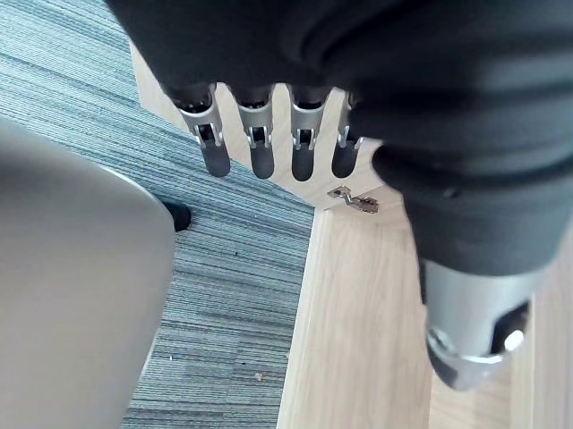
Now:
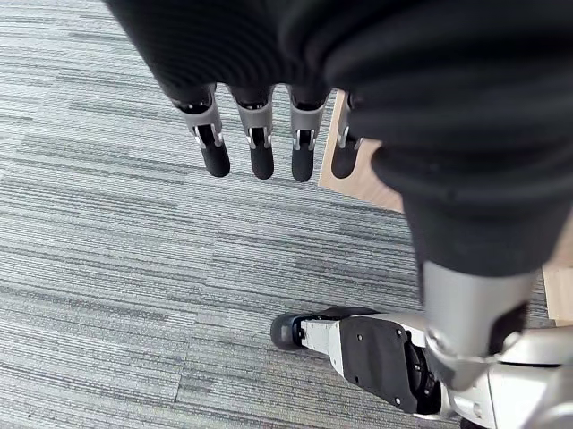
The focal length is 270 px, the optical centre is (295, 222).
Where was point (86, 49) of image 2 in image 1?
out of view
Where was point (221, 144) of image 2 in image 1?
on the gripper
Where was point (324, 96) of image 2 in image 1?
on the gripper
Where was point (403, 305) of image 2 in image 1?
[209, 225]
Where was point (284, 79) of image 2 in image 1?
on the gripper
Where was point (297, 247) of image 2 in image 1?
[116, 162]
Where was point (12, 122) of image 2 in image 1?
out of view
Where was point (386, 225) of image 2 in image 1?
hidden
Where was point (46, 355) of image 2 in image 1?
out of view
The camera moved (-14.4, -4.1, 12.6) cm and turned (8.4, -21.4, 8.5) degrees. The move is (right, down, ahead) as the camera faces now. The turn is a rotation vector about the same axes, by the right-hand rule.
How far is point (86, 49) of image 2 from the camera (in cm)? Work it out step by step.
Match in image 1: out of view, so can't triangulate
Depth by eye ≈ 67.7 cm
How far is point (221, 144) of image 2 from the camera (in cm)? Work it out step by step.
Match in image 1: it moves with the camera, so can't triangulate
Depth by eye ≈ 14.1 cm
